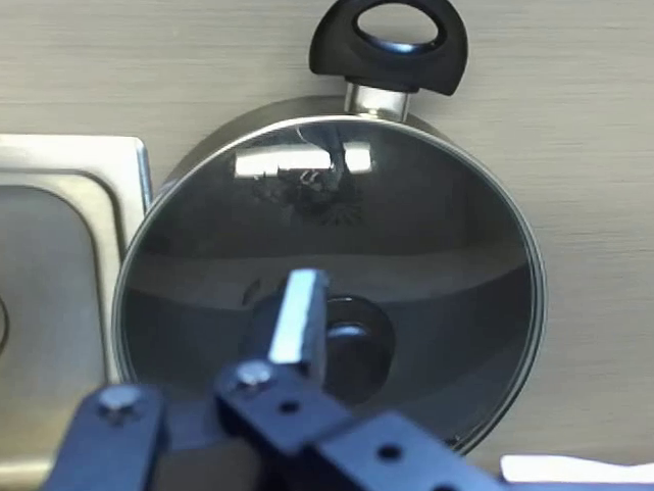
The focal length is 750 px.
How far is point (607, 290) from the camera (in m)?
0.599
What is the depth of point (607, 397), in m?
0.635
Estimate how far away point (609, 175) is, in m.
0.565
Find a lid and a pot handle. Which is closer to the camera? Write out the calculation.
Lid: pixel (345, 243), depth ≈ 44.1 cm
Pot handle: pixel (342, 54), depth ≈ 39.3 cm
Comparison: 39.3 < 44.1
Answer: pot handle
